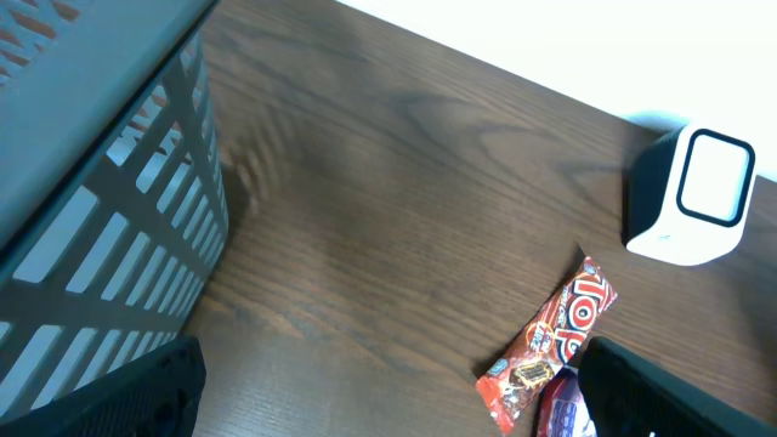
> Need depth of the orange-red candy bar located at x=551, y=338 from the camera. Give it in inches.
Approximately 13.6 in.
